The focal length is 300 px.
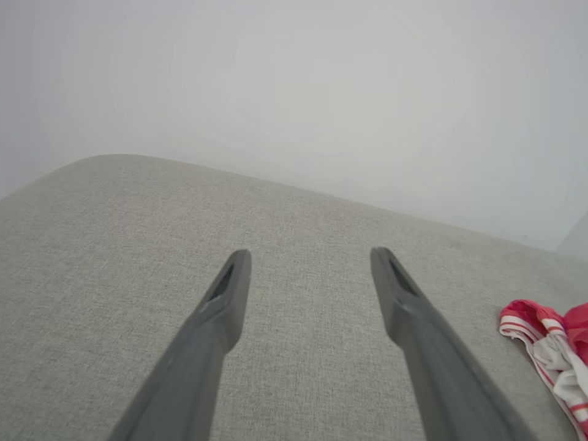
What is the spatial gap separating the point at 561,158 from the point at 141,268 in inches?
32.50

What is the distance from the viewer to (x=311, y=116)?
589 millimetres

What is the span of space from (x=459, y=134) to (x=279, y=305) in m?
0.548

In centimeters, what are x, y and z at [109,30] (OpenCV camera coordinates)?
(-31.9, -33.0, 52.2)

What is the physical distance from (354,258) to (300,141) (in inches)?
13.71

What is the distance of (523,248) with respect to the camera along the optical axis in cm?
48.0

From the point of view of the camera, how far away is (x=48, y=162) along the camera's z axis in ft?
2.126

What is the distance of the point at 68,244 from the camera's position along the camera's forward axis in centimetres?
28.6

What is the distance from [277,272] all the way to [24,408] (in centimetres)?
18.9

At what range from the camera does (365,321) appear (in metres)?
0.264

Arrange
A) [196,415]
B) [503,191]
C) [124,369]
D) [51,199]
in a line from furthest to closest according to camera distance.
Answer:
[503,191] → [51,199] → [124,369] → [196,415]

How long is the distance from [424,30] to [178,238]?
53.0cm

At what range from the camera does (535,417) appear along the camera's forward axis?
8.70 inches

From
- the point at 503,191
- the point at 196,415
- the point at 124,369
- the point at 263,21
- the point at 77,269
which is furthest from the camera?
the point at 503,191

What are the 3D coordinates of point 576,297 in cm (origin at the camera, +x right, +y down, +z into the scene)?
(37.5, 10.3, 37.4)

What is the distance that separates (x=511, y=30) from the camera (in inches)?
19.60

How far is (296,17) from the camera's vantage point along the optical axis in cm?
50.2

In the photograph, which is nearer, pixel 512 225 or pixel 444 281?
pixel 444 281

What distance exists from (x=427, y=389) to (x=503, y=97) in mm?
686

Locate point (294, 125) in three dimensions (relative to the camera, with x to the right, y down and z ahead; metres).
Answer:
(0.002, -0.191, 0.597)

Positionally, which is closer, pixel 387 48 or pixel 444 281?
pixel 444 281

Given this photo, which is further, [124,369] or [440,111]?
[440,111]

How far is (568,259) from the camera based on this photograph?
501 millimetres
